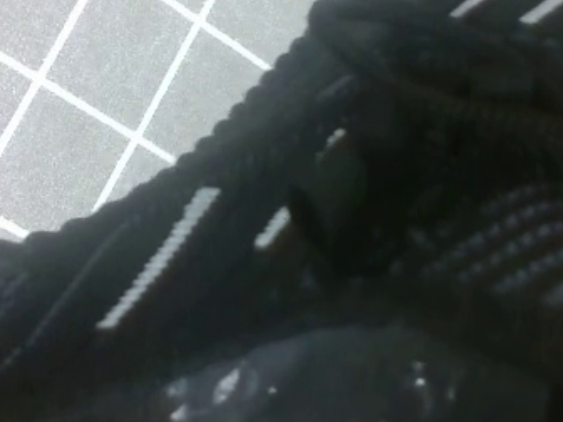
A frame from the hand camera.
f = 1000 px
What's the distance to point (52,106) from the camera position? (Unit: inches) No need to be exact. 14 inches
What depth does the camera see point (4,111) at? (Unit: inches) No need to be exact. 13 inches
Point (111,99) closer than 8 inches to the lens? Answer yes or no. No
Work out how far point (86,116) is from the camera's viewpoint. (Unit: inches) No need to be exact. 14 inches
